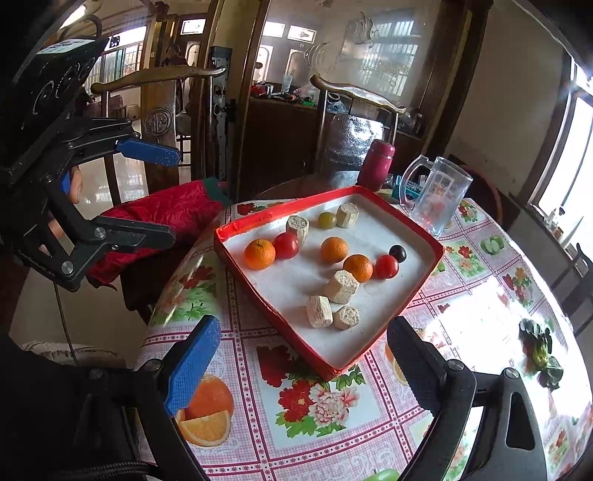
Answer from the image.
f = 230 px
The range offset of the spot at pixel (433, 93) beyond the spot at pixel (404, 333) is 1038 millimeters.
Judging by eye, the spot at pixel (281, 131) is 1079 millimeters from the camera.
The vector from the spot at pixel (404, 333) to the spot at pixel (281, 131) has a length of 1212 millimeters.
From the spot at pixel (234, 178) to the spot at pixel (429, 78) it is 1570 millimeters.
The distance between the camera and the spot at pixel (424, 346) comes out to 80 millimeters.
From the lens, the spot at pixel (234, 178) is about 1248 millimeters away.
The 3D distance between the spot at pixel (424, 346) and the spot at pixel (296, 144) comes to 1227 millimeters.
